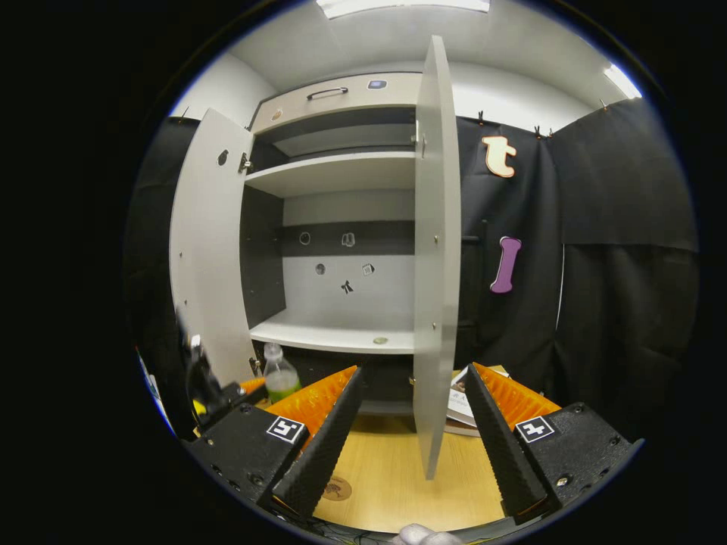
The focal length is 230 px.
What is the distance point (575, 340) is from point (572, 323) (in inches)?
4.11

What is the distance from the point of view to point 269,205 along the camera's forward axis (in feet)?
2.323

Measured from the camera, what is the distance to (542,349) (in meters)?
0.896

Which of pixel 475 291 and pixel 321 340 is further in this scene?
pixel 475 291

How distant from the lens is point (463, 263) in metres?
0.947

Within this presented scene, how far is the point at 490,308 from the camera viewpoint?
95.1cm

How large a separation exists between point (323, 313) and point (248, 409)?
2.314 feet

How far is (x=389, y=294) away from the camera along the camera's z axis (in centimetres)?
77.5

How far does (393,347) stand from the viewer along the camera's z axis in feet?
1.606

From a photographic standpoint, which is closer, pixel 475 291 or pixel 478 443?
pixel 478 443

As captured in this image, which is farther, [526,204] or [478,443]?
[526,204]

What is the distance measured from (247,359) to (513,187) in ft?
4.511

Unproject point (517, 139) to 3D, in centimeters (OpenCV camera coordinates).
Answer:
(78.1, -89.7, 81.9)

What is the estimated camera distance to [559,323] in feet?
2.780

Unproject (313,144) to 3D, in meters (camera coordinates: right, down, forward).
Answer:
(-0.209, -0.522, 0.671)

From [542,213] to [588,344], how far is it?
80.5 centimetres

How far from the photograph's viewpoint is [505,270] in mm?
927
